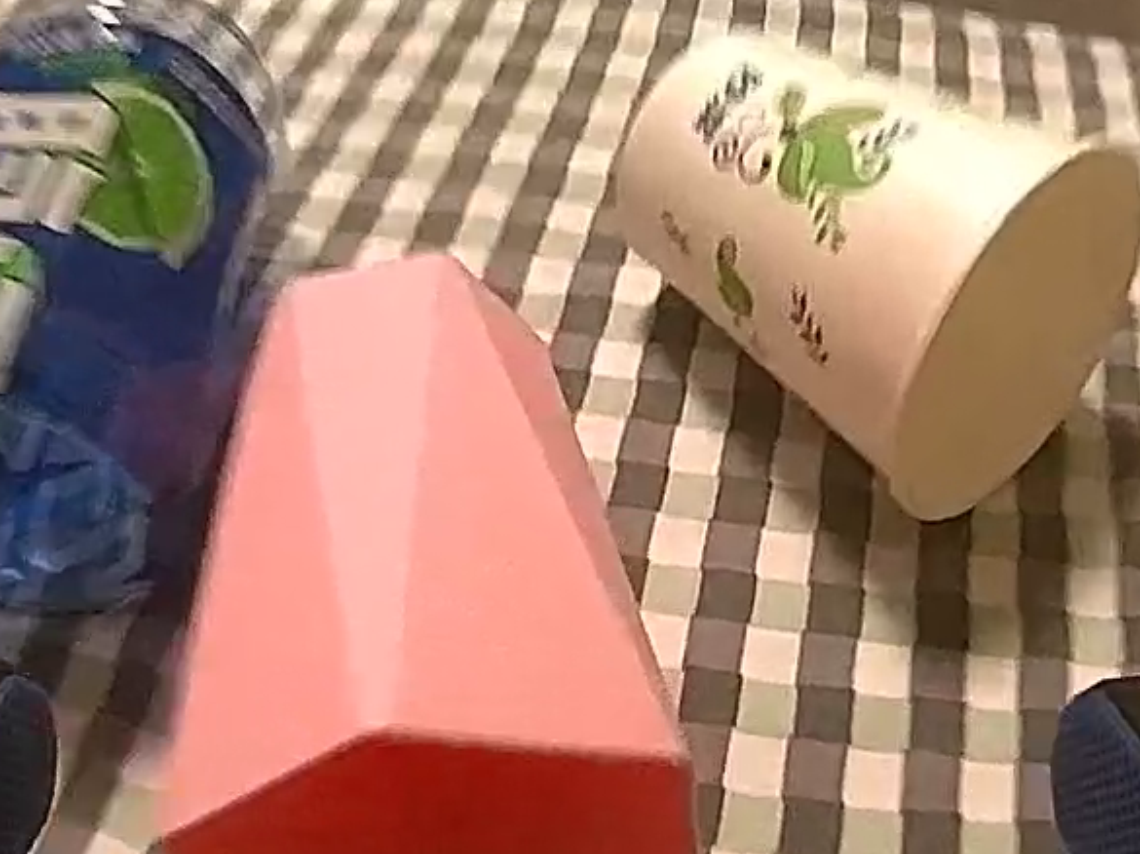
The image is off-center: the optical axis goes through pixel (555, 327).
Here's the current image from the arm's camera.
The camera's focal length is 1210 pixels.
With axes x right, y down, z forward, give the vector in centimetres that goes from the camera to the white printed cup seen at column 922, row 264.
(5.4, -1.0, 17.3)
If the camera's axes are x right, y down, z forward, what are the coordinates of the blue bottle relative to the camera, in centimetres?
(-7.6, 0.8, 16.0)
